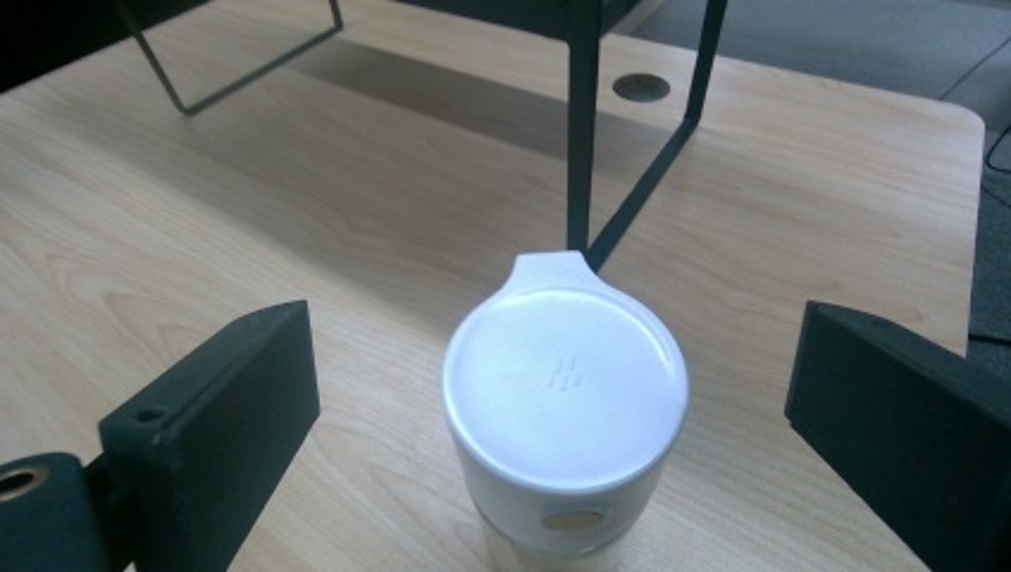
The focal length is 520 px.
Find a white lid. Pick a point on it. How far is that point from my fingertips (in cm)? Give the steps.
Where the fingertips would meet: at (545, 325), depth ≈ 11.2 cm
White lid: at (566, 377), depth ≈ 14.3 cm
Ahead = object depth − fingertip depth = 14.3 − 11.2 = 3.1 cm
Right of the fingertips ≈ 0.8 cm
Down from the fingertips ≈ 1.7 cm
Total distance = √(ahead² + right² + down²) = √(3.1² + 0.8² + 1.7²) = 3.6 cm
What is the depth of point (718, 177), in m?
0.406
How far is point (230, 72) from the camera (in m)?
0.545
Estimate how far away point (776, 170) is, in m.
0.408
